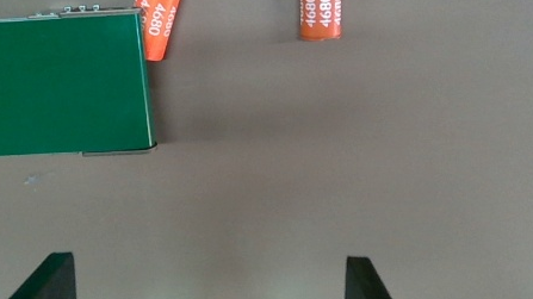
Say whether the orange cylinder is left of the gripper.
no

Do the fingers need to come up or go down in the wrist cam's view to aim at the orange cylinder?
up

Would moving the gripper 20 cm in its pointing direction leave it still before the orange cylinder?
yes

